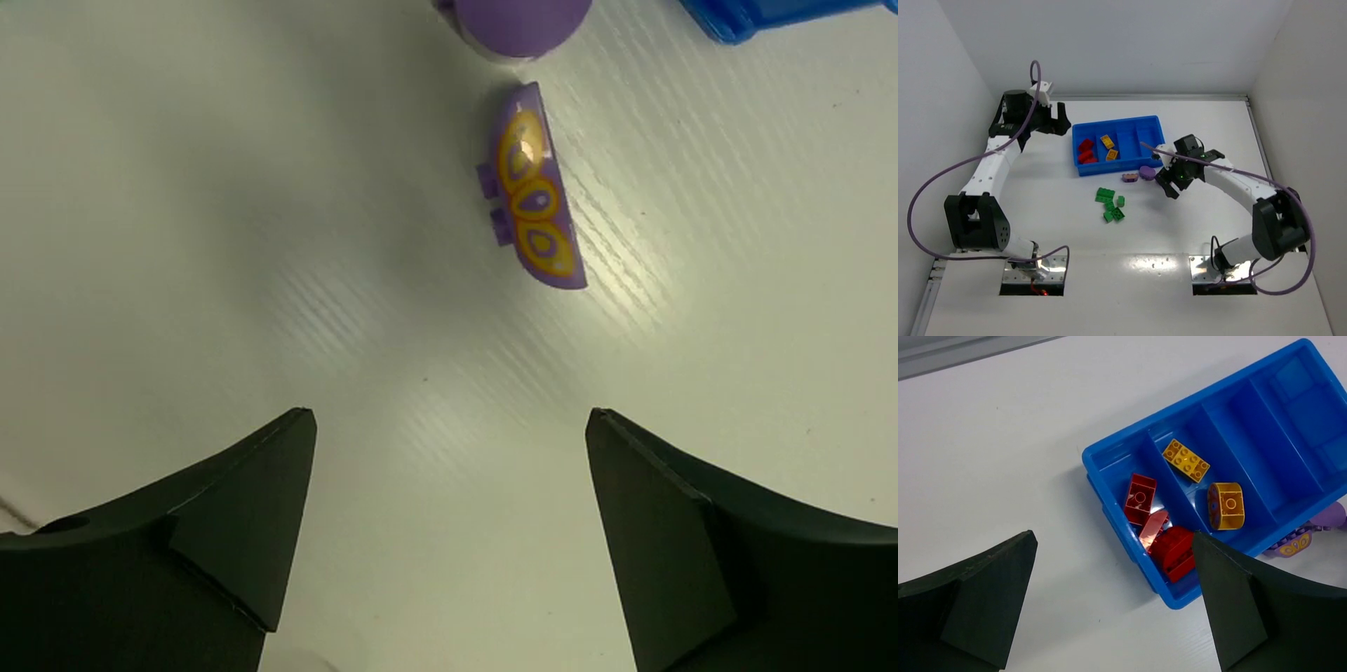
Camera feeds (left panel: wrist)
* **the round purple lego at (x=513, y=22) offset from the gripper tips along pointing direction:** 3.1 inches
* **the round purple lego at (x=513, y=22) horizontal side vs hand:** right
